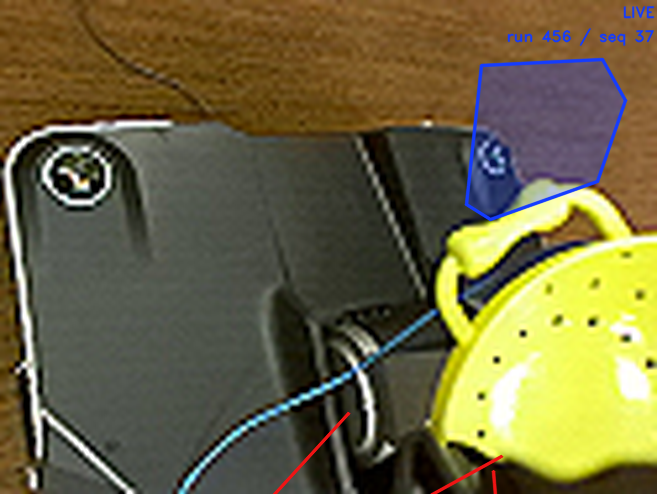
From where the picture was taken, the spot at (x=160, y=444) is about 0.397 metres away.
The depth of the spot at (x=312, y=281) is 0.534 metres.
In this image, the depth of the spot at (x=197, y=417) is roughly 0.412 metres.
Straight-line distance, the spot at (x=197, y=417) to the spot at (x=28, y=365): 0.135 metres.
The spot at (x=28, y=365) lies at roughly 0.380 metres from the camera.
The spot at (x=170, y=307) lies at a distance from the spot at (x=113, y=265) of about 0.061 metres.
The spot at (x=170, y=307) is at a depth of 0.433 metres.
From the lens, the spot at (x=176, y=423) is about 0.405 metres away.
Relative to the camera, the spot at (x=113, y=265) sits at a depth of 0.427 metres.
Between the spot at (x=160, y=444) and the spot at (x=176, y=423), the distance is 0.019 metres.
